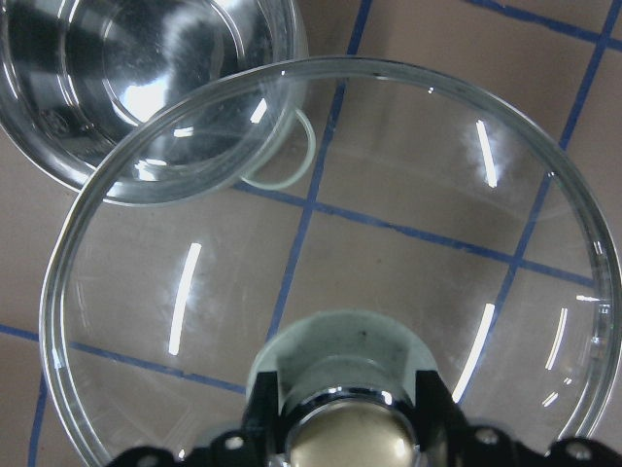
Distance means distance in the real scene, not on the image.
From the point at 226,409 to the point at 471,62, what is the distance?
456 mm

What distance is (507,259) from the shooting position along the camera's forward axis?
492 millimetres

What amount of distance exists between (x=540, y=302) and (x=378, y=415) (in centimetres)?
43.9

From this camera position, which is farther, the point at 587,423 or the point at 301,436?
the point at 587,423

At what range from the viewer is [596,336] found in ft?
0.645

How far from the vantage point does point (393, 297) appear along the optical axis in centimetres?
50.5

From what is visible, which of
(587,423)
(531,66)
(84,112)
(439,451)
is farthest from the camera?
(531,66)

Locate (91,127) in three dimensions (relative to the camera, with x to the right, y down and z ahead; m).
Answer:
(-0.198, -0.095, 0.405)

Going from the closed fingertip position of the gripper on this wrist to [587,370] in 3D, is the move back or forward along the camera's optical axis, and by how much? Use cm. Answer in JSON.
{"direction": "forward", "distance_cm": 3.9}

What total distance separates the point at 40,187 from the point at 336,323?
0.447 metres

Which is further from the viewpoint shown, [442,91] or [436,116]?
[436,116]

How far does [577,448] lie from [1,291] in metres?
0.580

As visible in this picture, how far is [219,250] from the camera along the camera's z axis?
488 millimetres

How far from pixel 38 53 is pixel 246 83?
28.0 cm

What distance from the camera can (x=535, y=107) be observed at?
17.95 inches

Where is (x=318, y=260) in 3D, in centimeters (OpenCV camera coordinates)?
(0.6, 2.9, 49.5)

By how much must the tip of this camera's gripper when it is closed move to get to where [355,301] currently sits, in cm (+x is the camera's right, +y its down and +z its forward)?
(3.5, 1.8, 34.3)

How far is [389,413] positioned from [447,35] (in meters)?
0.411

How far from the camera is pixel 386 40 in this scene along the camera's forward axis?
444 millimetres

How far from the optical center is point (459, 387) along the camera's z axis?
1.637ft

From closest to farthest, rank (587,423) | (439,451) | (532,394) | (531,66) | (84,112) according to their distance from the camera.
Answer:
(439,451) < (587,423) < (84,112) < (531,66) < (532,394)

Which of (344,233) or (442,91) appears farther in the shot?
(344,233)

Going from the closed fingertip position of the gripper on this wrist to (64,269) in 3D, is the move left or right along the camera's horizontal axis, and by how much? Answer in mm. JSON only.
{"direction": "left", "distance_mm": 116}

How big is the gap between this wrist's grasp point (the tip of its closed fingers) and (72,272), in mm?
125

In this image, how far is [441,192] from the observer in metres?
0.476

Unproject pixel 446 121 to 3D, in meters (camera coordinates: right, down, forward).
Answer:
(0.134, -0.112, 0.452)

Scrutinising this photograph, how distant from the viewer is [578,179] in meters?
0.190
